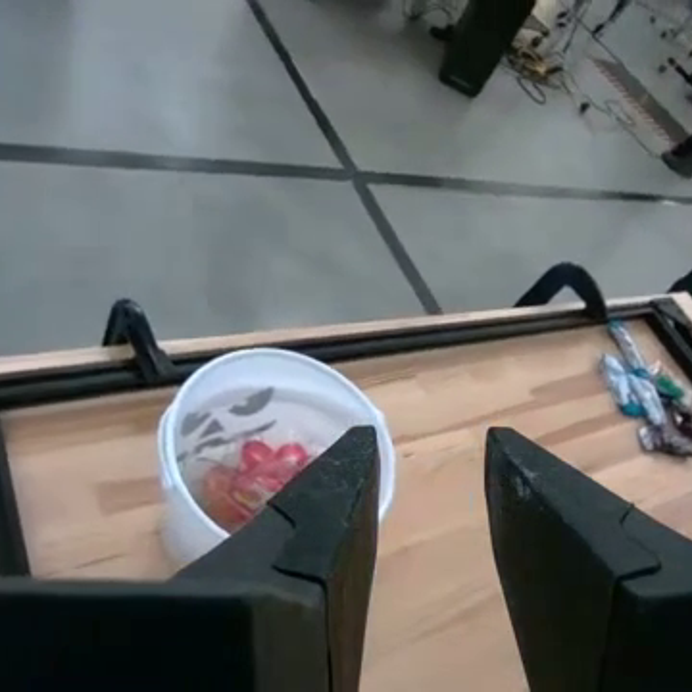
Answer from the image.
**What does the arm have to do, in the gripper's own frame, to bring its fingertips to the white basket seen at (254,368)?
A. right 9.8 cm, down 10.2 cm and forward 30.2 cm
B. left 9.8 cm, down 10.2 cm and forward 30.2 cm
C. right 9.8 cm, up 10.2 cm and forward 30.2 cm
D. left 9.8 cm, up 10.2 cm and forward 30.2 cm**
B

